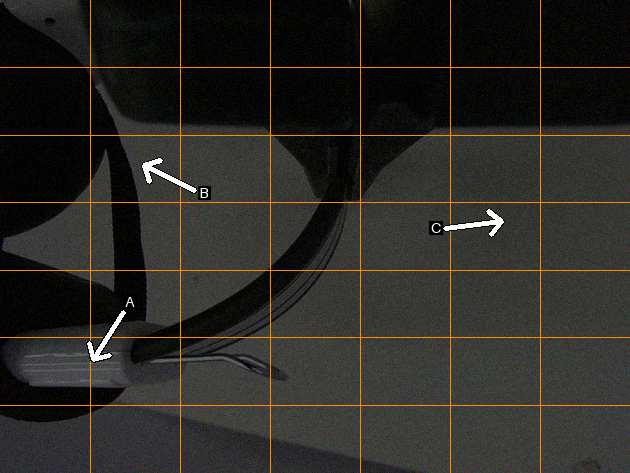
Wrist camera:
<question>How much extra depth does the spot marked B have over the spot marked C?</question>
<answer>~0.091 metres</answer>
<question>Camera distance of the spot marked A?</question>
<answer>~0.110 metres</answer>
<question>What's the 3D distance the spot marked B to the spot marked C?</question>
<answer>~0.382 metres</answer>
